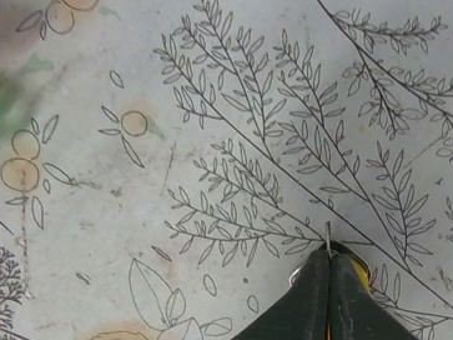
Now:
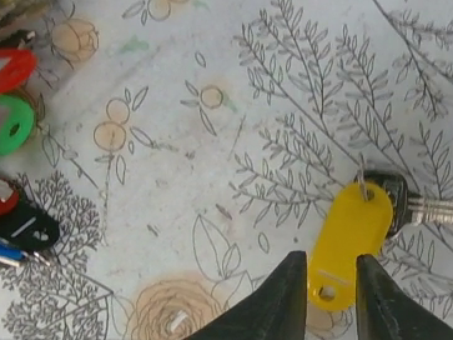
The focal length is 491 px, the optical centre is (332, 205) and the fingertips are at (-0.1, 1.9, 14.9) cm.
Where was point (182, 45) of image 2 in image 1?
[93, 63]
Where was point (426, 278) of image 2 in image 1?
[392, 313]
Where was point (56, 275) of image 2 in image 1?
out of view
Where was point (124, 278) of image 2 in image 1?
[56, 332]
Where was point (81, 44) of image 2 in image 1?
out of view
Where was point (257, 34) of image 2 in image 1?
[181, 45]
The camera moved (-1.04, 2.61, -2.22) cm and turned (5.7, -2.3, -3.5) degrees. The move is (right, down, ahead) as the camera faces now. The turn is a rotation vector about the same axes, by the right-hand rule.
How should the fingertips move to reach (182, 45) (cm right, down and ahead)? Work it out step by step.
Same point in image 1: (93, 63)
Lens distortion: small
Without the rotation = (93, 63) rotated by (-5.7, 2.3, 3.5) degrees = (130, 104)
Disparity in y = 104 - 45 = 59 px
Pixels from centre = 104 - 205 = -101 px
Depth = (focal length × move down - pixels from centre × move ahead) / disparity = (491 × 2.61 - (-101) × (-2.22)) / 59 = (1281.51 - 224.22) / 59 = 1057.29 / 59 = 17.9 cm
Right of the camera = (x - centre x) × depth / focal length = (182 - 332) × 17.9 / 491 = -5.5 cm
Down from the camera = (y - centre y) × depth / focal length = (45 - 205) × 17.9 / 491 = -5.8 cm
From the fingertips = (right, down, depth) - fingertips = (-5.5, -5.8, 17.9) - (-0.1, 1.9, 14.9) = (-5.4, -7.7, 3.0) cm
Between the fingers? no
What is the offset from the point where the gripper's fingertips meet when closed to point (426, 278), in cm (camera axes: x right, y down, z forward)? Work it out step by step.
Same point in image 1: (392, 313)
Lens distortion: small
Without the rotation = (392, 313) rotated by (-5.7, 2.3, 3.5) degrees = (406, 371)
Disparity in y = 371 - 278 = 93 px
Pixels from centre = 371 - 205 = 166 px
Depth = (focal length × move down - pixels from centre × move ahead) / disparity = (491 × 2.61 - 166 × (-2.22)) / 93 = (1281.51 - (-368.52)) / 93 = 1650.03 / 93 = 17.7 cm
Right of the camera = (x - centre x) × depth / focal length = (426 - 332) × 17.7 / 491 = 3.4 cm
Down from the camera = (y - centre y) × depth / focal length = (278 - 205) × 17.7 / 491 = 2.6 cm
From the fingertips = (right, down, depth) - fingertips = (3.4, 2.6, 17.7) - (-0.1, 1.9, 14.9) = (3.5, 0.7, 2.8) cm
Between the fingers? no
